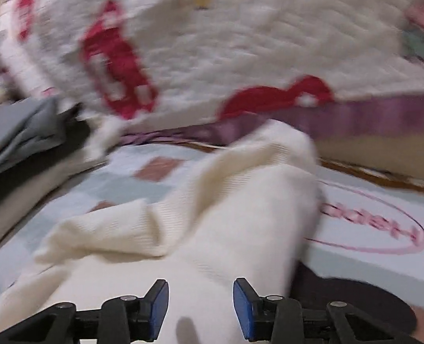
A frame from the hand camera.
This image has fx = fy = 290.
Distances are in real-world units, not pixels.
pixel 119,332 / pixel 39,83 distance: 91.2cm
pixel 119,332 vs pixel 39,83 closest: Pixel 119,332
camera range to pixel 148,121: 56.0cm
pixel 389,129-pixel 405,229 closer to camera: Pixel 405,229
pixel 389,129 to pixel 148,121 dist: 42.6cm
